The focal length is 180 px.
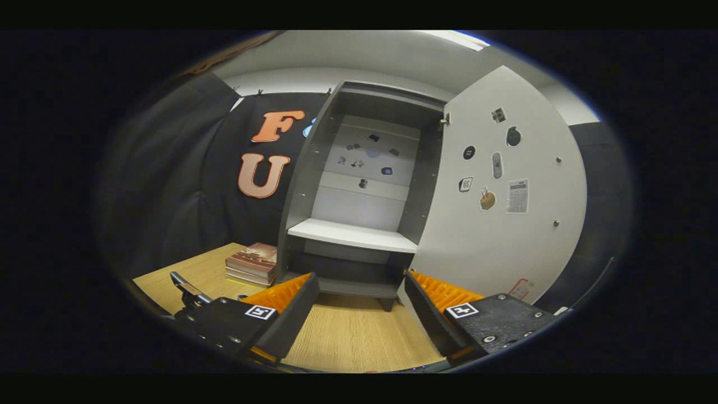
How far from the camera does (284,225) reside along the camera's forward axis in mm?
244

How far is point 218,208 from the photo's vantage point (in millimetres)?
500

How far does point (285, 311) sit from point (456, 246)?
0.175m

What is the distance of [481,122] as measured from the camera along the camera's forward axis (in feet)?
0.487

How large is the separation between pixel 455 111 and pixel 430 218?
197 mm

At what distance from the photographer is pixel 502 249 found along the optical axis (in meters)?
0.102

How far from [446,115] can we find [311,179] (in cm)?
28.0

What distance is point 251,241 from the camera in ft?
1.801

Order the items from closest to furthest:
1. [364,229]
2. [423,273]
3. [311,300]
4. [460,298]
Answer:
[460,298]
[311,300]
[423,273]
[364,229]

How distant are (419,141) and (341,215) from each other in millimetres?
286

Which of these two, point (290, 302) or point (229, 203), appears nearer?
point (290, 302)

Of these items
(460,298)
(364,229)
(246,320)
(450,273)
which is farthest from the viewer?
(364,229)

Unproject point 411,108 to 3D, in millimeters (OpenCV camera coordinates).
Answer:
(101, -222, 296)

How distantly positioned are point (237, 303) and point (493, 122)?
262 millimetres

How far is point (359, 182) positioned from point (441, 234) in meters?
0.251

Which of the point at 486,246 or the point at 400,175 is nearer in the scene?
the point at 486,246

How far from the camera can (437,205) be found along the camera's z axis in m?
0.240

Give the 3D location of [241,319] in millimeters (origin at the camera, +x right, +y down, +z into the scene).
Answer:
(-53, 57, 51)

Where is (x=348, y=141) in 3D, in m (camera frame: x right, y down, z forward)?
(-0.028, -0.177, 0.406)

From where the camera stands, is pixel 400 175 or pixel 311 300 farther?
pixel 400 175

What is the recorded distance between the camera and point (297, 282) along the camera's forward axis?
0.115 meters

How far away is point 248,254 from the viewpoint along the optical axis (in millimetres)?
361

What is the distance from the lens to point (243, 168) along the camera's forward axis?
0.523m
